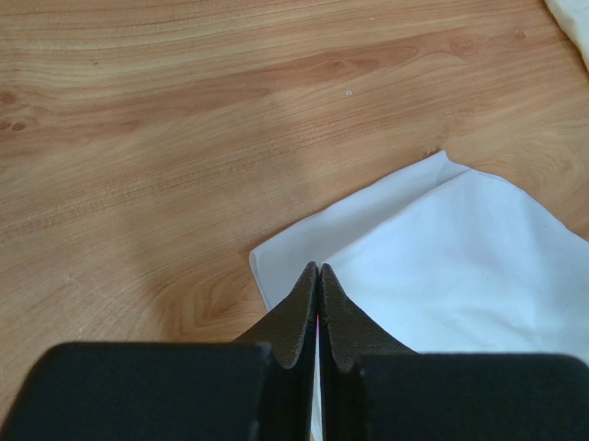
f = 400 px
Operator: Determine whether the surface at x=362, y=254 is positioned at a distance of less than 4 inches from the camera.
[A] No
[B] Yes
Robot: [A]
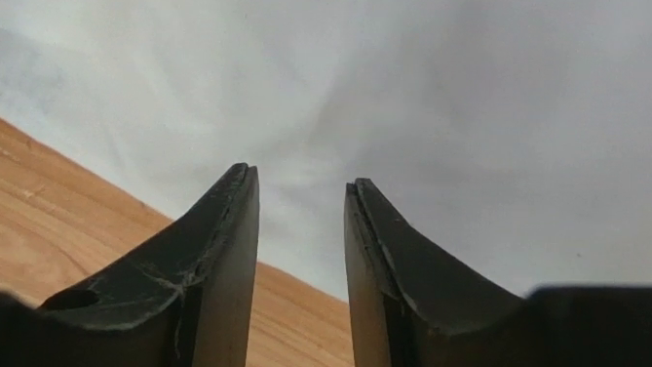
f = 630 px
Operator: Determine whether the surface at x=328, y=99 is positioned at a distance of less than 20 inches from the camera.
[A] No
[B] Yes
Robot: [B]
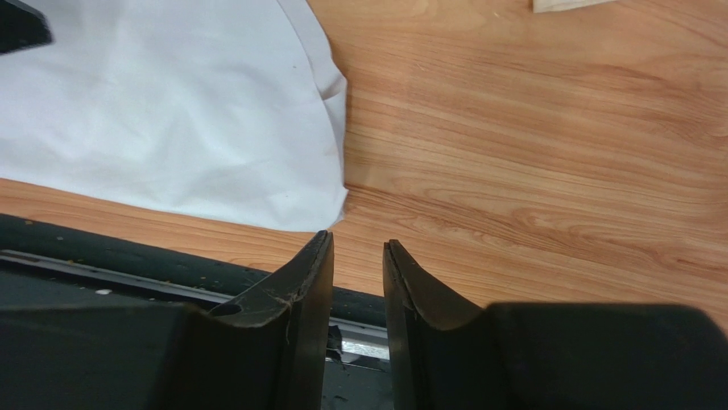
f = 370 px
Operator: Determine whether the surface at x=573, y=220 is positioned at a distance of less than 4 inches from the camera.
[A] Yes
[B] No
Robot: [B]
